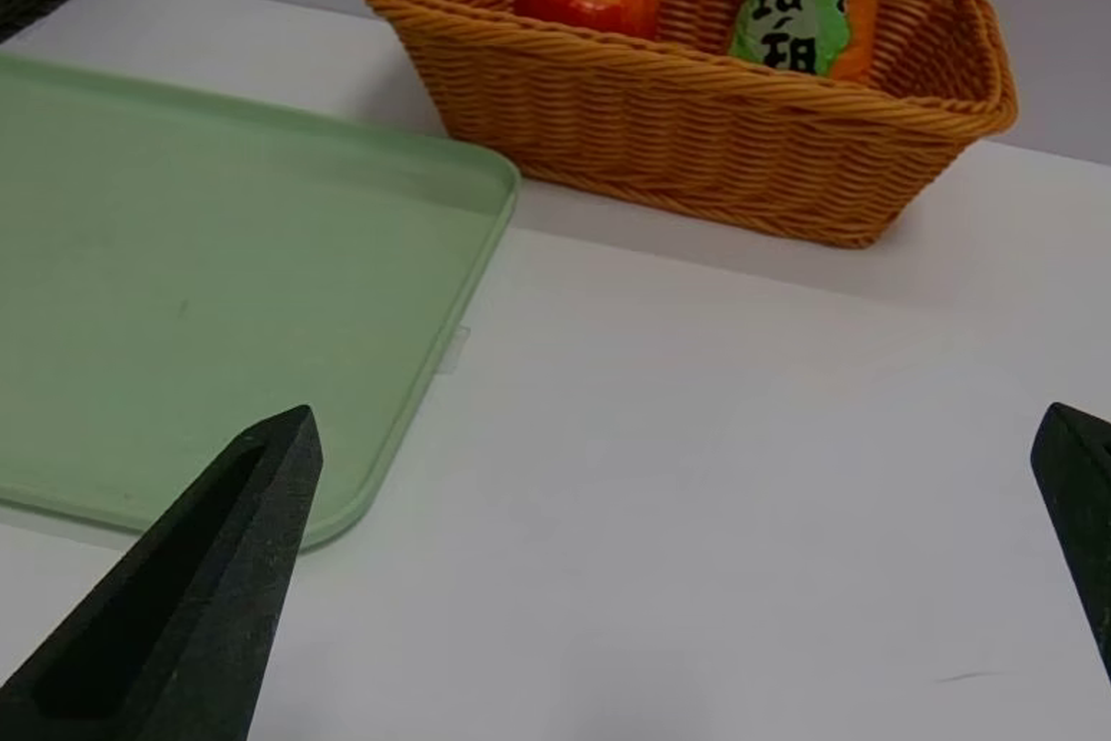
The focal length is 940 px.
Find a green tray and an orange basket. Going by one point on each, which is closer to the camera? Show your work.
Green tray: pixel (33, 266), depth ≈ 37.1 cm
Orange basket: pixel (683, 129), depth ≈ 42.3 cm
Comparison: 37.1 < 42.3
Answer: green tray
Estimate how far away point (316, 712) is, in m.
0.254
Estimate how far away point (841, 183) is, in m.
0.425
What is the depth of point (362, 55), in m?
0.559
